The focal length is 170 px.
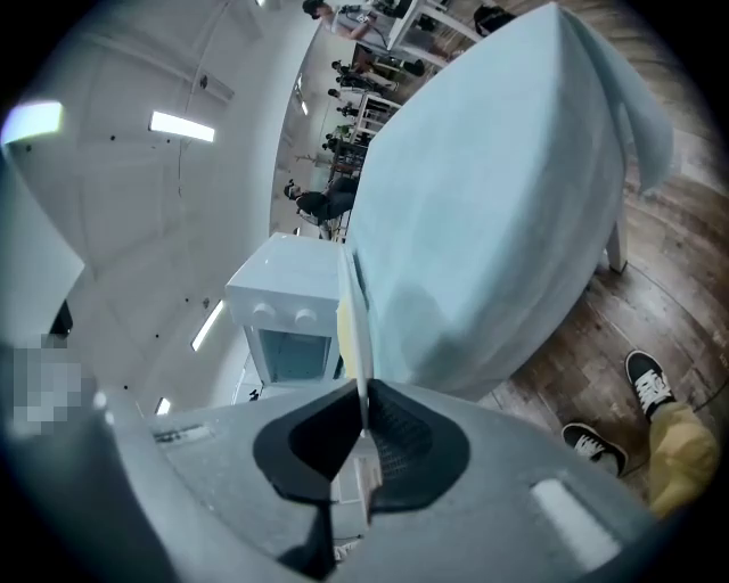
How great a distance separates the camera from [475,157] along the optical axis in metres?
0.095

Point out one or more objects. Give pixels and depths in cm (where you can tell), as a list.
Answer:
- microwave (289, 319): 29.6 cm
- plate (353, 319)

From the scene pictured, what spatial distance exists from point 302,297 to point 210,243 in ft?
15.267

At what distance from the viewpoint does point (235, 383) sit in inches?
108.17

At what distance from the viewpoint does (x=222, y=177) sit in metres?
2.473

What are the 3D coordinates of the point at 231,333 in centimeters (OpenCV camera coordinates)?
(-336.2, 98.5, 356.0)

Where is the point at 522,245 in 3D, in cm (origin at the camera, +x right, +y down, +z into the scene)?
(8.6, -2.7, 7.5)

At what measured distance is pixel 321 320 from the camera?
0.311 meters

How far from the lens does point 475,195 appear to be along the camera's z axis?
0.321ft

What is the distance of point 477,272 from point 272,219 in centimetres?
437.0

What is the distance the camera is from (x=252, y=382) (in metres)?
2.919

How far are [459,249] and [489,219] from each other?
0.031 metres

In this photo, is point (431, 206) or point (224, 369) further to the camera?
point (224, 369)

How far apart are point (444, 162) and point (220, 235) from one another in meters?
4.671

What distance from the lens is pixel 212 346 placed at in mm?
3059

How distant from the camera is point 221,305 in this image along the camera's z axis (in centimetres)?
280.0

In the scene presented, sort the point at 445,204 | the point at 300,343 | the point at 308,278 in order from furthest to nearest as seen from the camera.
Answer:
the point at 300,343
the point at 308,278
the point at 445,204

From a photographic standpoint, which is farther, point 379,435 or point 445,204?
point 445,204
